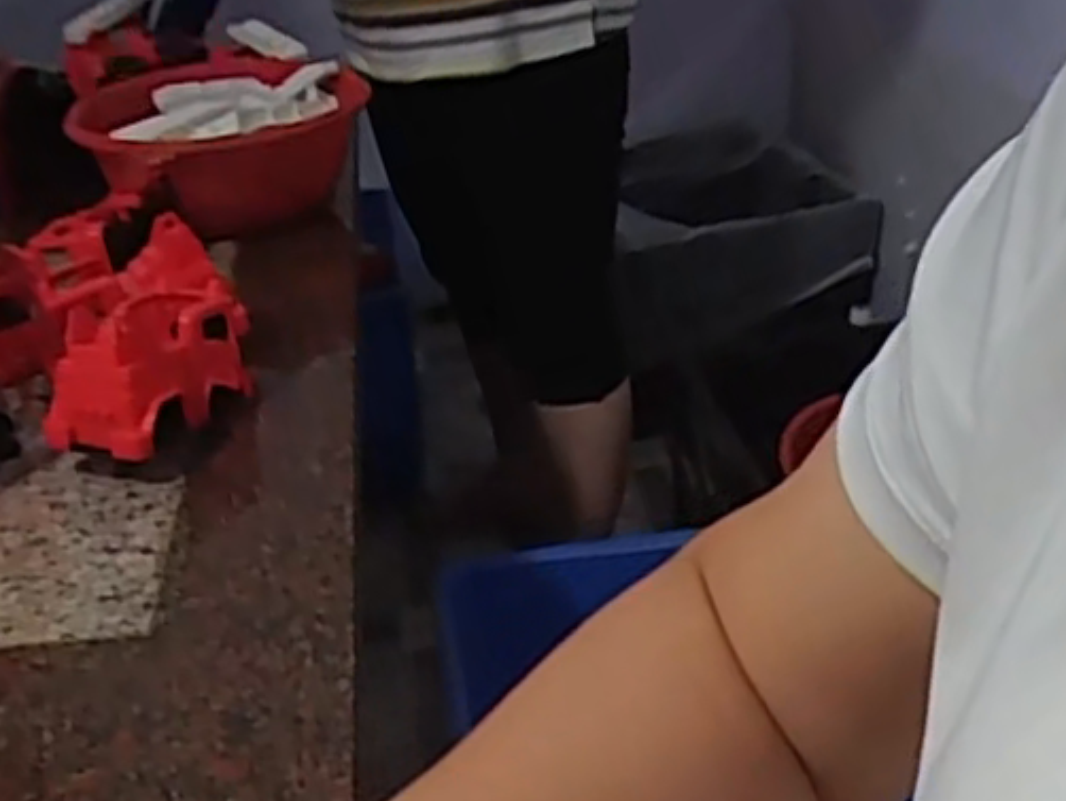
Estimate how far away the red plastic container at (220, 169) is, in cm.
120.1
